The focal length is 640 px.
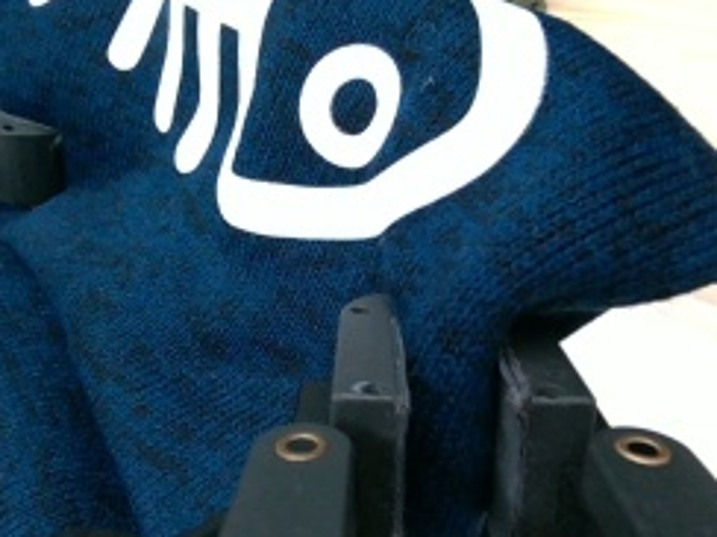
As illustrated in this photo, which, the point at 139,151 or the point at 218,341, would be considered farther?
the point at 139,151

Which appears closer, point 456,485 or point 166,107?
point 456,485

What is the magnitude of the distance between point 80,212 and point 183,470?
0.094 metres

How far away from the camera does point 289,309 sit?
0.112m

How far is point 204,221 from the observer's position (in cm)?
13.6

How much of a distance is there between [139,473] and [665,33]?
0.380 m

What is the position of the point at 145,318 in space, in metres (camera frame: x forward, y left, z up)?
(0.131, 0.043, -0.010)

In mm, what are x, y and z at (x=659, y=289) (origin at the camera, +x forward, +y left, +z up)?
(82, -39, -3)

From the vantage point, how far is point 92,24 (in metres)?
0.175

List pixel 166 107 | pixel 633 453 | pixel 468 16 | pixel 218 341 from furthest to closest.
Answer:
pixel 166 107 → pixel 218 341 → pixel 468 16 → pixel 633 453

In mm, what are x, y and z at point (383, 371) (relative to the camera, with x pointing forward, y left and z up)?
(77, -3, -12)

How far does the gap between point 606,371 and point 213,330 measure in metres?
0.205

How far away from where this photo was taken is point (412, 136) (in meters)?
0.095

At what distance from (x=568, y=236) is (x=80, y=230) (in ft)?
0.444

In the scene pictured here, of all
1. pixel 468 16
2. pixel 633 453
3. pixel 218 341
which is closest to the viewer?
pixel 633 453

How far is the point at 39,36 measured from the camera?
18.1 cm

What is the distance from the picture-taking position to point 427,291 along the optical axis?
0.286 feet

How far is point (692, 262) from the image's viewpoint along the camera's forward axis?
7.9cm

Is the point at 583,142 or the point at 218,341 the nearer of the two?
the point at 583,142

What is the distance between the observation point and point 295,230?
0.114 meters

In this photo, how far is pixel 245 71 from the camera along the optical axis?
0.128m

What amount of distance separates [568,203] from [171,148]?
11.0 cm

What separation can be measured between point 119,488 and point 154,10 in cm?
11.4
